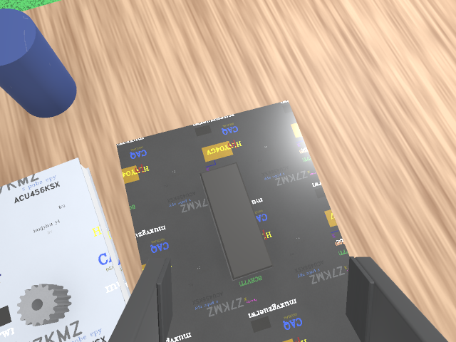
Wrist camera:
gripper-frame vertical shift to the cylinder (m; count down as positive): -0.086
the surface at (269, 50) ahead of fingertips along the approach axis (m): 0.214
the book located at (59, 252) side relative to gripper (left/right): left
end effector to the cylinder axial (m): 0.133
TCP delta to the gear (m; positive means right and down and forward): (-0.113, +0.052, +0.069)
